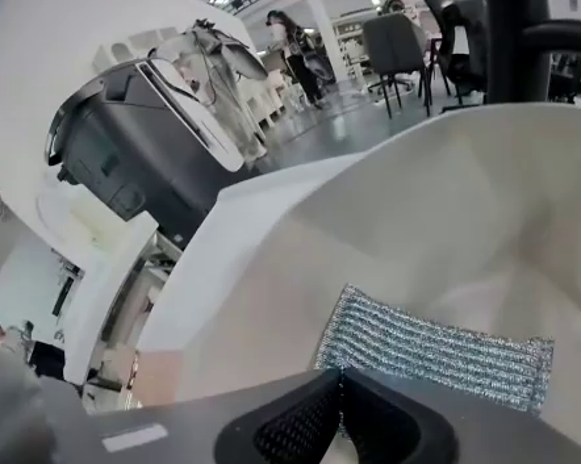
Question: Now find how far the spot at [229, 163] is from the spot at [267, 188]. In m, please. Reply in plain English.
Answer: Roughly 1.02m in a straight line.

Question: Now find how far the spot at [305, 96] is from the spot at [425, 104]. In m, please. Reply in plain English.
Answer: Roughly 2.18m in a straight line.

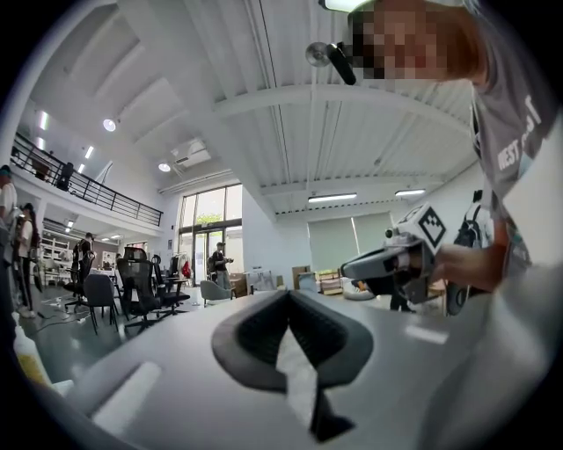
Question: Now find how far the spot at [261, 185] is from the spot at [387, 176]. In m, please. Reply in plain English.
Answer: Roughly 3.27m in a straight line.

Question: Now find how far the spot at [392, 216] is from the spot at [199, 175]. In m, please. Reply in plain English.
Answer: Roughly 8.81m in a straight line.

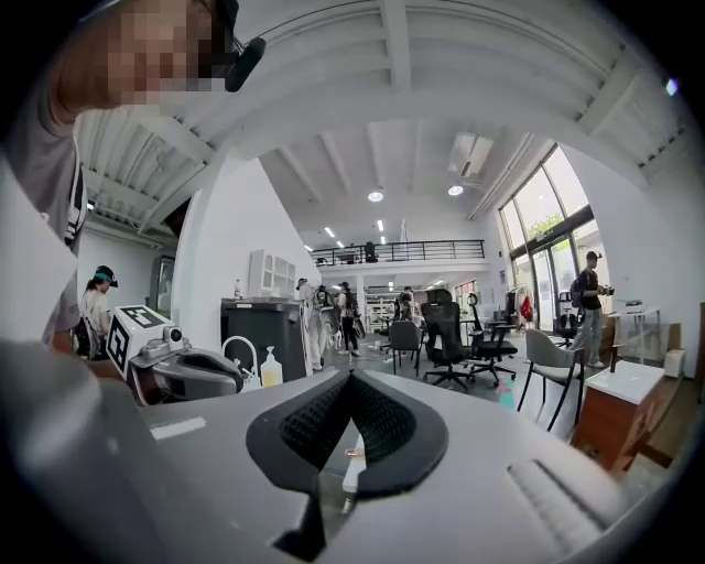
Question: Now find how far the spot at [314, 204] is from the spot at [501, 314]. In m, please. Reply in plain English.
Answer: Roughly 8.98m in a straight line.

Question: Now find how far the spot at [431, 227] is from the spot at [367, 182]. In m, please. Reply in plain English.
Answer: Roughly 3.34m in a straight line.

